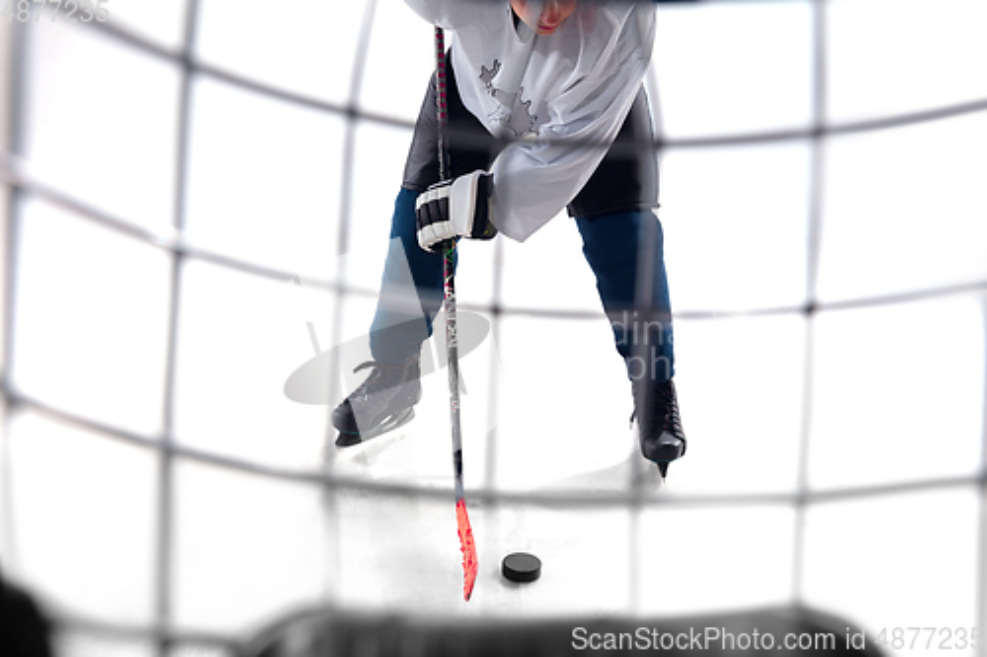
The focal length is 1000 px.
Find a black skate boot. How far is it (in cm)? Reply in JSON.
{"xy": [658, 423], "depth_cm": 221.3}
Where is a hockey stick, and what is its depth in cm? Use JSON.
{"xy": [451, 330], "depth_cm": 217.5}
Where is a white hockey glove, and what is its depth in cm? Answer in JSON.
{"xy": [456, 210], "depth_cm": 198.6}
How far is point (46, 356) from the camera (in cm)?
234.2
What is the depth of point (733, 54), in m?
2.100
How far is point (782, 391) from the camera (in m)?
2.291
